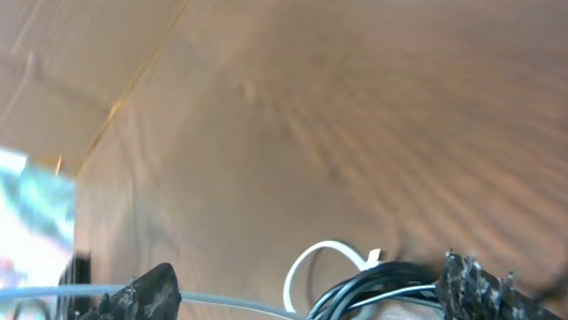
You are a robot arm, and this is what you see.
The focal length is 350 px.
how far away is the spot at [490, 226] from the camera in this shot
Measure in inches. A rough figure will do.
About 7in

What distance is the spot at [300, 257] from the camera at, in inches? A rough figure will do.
About 10in

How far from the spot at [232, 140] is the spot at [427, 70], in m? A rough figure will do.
About 0.23m

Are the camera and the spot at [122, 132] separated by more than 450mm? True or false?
True

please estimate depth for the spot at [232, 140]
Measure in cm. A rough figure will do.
About 41cm

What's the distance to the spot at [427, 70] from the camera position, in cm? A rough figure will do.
About 25cm

